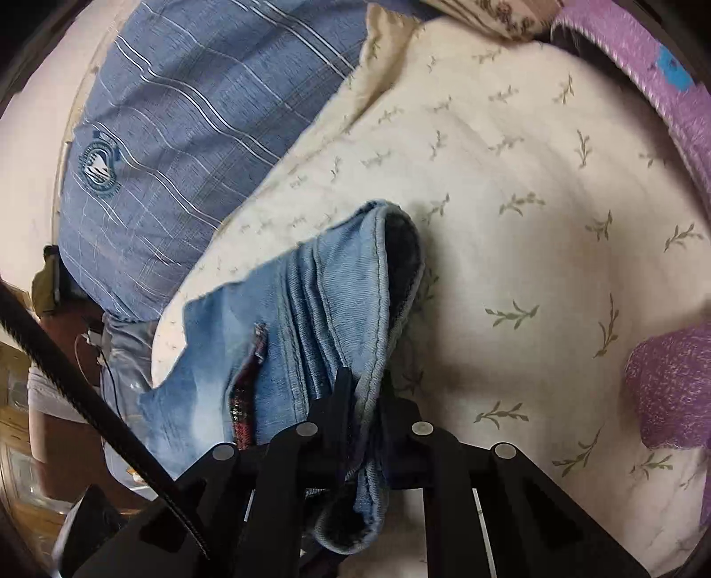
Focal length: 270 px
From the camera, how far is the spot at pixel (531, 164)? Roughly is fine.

13 cm

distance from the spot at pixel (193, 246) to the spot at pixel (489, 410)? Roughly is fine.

51 cm

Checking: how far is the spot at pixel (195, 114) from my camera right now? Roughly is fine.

26 cm

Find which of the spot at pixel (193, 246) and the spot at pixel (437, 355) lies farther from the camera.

The spot at pixel (193, 246)

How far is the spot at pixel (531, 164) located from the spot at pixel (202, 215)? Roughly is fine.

45 cm

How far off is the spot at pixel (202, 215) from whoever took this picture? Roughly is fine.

39 cm

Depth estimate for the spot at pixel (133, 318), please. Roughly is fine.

57 cm

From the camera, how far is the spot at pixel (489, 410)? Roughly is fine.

12 cm

